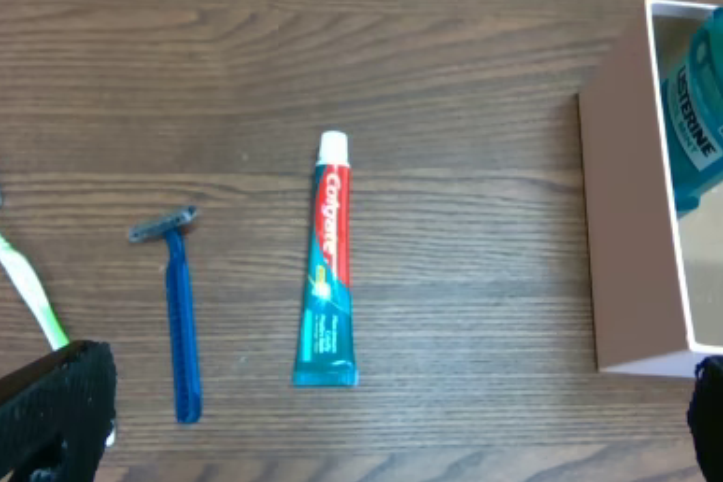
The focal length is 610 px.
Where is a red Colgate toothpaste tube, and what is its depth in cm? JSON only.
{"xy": [326, 365], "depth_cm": 32.5}
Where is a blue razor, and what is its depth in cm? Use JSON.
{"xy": [167, 226], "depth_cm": 34.8}
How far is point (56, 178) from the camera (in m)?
0.360
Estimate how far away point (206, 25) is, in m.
0.412
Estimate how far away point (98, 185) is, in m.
0.361
